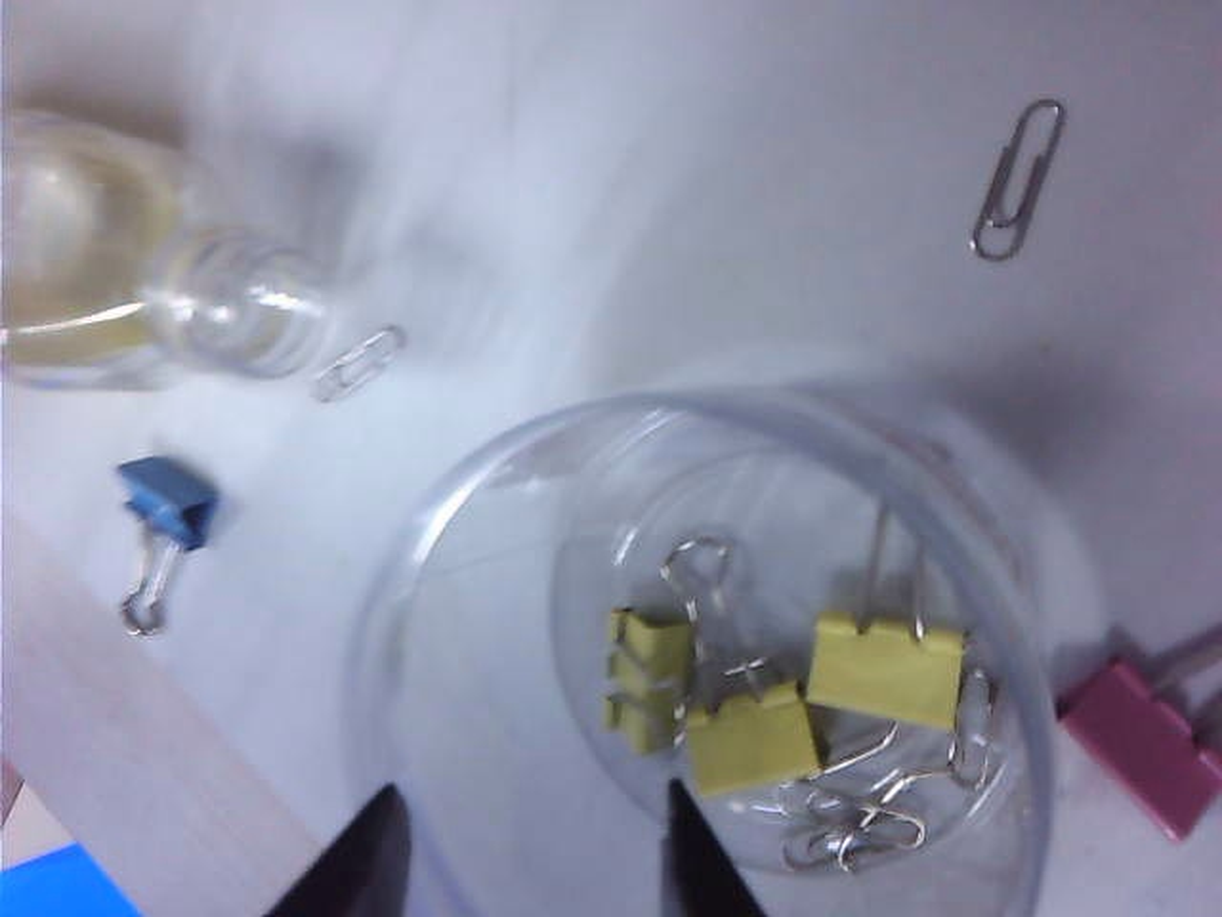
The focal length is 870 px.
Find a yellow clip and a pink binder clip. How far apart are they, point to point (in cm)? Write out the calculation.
Yellow clip: pixel (884, 673), depth ≈ 15.8 cm
Pink binder clip: pixel (1131, 730), depth ≈ 14.9 cm
Gap in the image plane ≈ 4.0 cm
Depth gap = 15.8 − 14.9 = 0.9 cm
Distance = √(gap in the image plane² + depth gap²) = √(4.0² + 0.9²) = 4.1 cm
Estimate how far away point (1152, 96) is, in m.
0.148
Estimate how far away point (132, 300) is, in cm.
19.0
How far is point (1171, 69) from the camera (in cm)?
14.7
